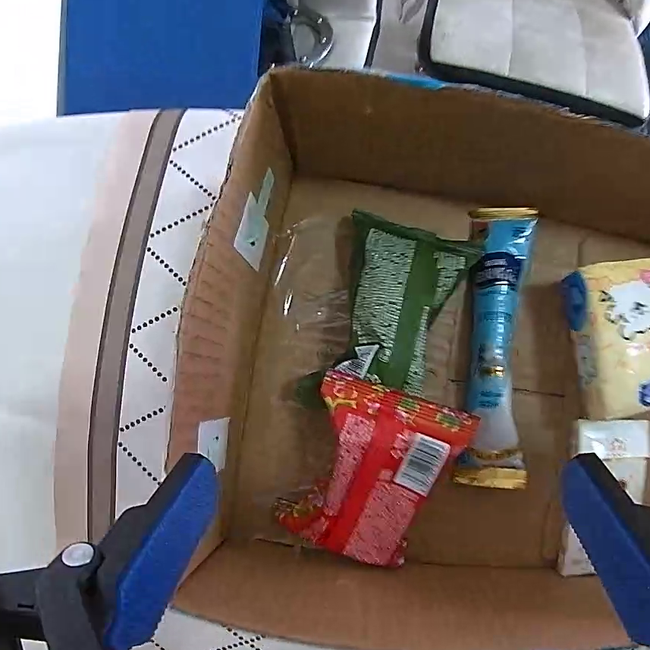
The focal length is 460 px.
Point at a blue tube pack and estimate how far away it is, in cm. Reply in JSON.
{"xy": [491, 461], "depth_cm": 26.7}
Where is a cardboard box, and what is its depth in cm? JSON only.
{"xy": [322, 146], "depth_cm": 26.1}
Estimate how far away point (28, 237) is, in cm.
28.6
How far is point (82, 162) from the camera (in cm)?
29.8
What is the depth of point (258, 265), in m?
0.257
